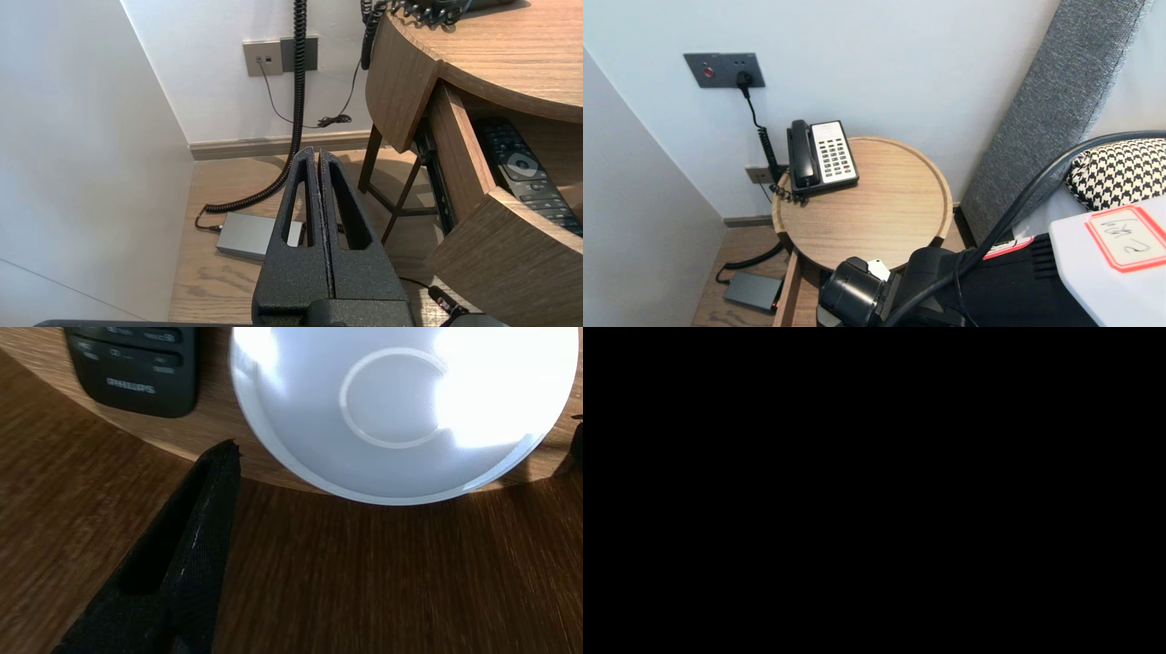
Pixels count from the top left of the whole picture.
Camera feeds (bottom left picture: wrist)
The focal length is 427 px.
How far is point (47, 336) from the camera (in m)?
0.17
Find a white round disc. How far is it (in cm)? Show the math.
Position in the image: (401, 342)
Opposite edges: (229, 349), (577, 349)
Size in pixels = 577 - 229 = 348 px
Physical size ≈ 7.9 cm
Depth = focal length · physical size / size in pixels = 427 · 7.9 / 348 = 9.7 cm
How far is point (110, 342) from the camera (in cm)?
14.5
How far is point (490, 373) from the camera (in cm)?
9.5
